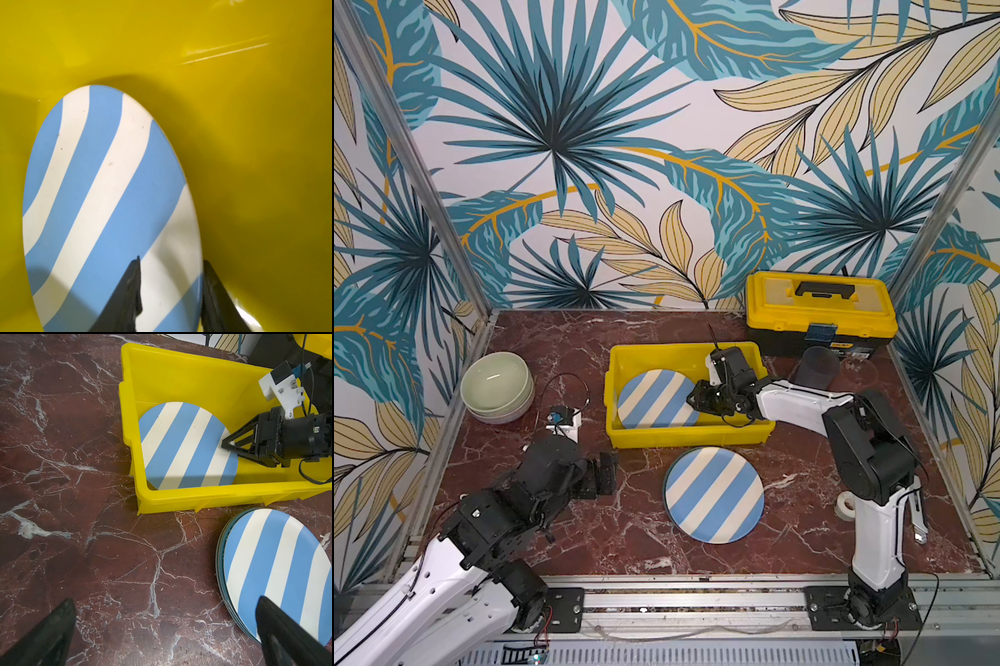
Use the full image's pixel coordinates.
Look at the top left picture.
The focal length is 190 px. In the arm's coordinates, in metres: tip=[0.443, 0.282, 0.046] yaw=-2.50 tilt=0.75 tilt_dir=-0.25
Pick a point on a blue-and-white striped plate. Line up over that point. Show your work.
Blue-and-white striped plate: pixel (108, 187)
Going straight down, the gripper lands at: (171, 264)
Gap right in the image ≈ -0.052 m
Gap up in the image ≈ 0.038 m
Image right, in the arm's axes = (cos(yaw), sin(yaw)) = (cos(-2.50), sin(-2.50)) = (-0.801, -0.598)
Image up, in the arm's axes = (-sin(yaw), cos(yaw)) = (0.598, -0.801)
Move = gap right × image right + gap up × image up = -0.052 × (-0.801, -0.598) + 0.038 × (0.598, -0.801) = (0.064, 0.001) m
Goal = tip + move = (0.443, 0.282) + (0.064, 0.001) = (0.507, 0.283) m
Length of the move = √(0.064² + 0.001²) = 0.064 m
Already lined up (within 0.02 m)? 0.064 ≥ 0.02, so no
